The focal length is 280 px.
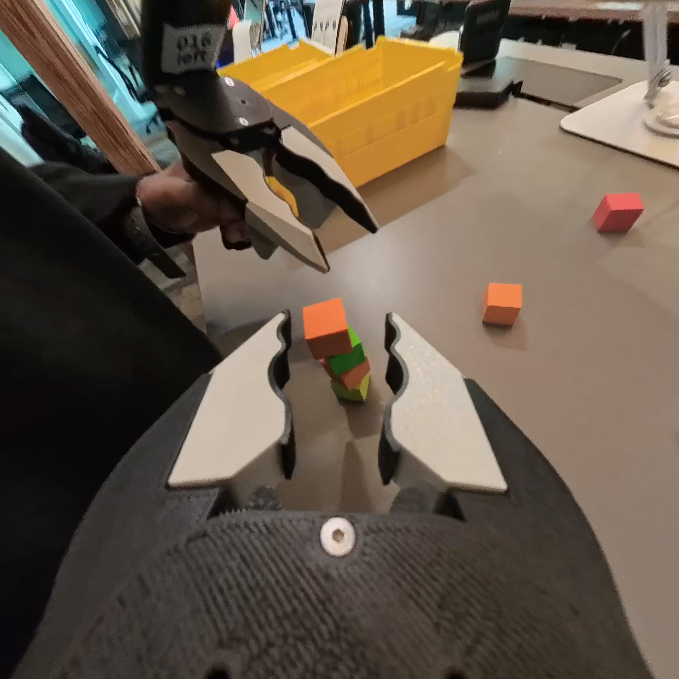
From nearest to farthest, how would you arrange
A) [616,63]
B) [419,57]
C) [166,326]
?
[166,326] → [419,57] → [616,63]

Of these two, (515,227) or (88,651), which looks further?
(515,227)

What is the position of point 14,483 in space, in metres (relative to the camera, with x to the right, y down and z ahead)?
(-0.143, 0.063, 0.125)

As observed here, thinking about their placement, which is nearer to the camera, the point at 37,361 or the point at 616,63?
the point at 37,361

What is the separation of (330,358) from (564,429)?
0.17 meters

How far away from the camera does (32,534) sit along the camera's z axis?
12.3cm

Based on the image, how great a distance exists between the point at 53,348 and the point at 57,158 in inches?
97.94

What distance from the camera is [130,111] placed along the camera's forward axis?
4607mm

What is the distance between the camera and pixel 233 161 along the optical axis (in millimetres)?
186

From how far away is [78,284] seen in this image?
181 mm

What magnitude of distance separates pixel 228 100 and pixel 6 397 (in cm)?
22.0

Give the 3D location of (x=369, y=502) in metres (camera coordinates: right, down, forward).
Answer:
(0.021, 0.115, 0.200)

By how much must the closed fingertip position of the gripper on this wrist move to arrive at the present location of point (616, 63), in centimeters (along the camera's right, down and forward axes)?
(45.1, -43.3, 31.0)

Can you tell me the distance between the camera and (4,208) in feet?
0.53

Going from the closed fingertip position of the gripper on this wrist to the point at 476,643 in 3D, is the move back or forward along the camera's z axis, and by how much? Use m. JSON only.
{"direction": "back", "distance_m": 0.114}

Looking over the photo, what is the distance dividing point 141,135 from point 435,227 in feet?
19.24

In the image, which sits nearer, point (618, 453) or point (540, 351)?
point (618, 453)

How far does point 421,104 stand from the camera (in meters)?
0.37

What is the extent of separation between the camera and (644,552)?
0.16m

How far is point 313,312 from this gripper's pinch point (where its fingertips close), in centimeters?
2.7

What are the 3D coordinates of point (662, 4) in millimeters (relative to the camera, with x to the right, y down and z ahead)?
(335, -347, 295)

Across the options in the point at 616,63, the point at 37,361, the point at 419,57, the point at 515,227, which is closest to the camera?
the point at 37,361

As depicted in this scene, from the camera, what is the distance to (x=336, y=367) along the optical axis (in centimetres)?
19.4

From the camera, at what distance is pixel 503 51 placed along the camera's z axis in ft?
1.94

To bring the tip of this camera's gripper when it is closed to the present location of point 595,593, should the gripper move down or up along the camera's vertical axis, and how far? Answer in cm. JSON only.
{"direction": "down", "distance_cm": 5.6}

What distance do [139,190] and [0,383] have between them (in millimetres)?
191

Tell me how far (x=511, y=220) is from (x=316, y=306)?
27.8cm
